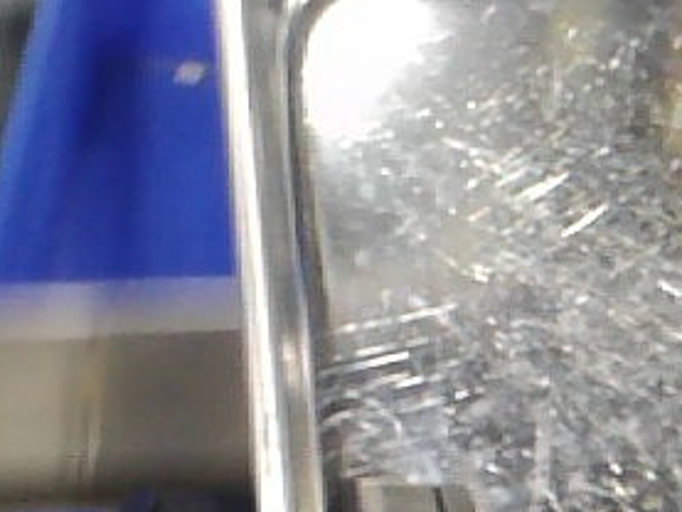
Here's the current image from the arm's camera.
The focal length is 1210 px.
Relative to the camera, the spot at pixel (653,436) sits at a depth of 7.1 inches.
From the viewpoint of this photo, the spot at pixel (272,397) is 5.6 inches away.
Relative to the camera, the spot at pixel (537,23) sits at a depth of 7.6 inches.
Between the spot at pixel (641,163) and the spot at pixel (537,23), the distance is 1.1 inches.
